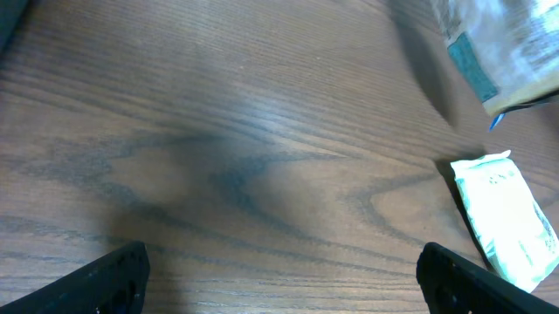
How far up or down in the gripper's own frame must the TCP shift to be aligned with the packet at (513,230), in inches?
down: 3.8
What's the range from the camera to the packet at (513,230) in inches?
9.9
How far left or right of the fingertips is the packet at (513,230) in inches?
right: 8.2
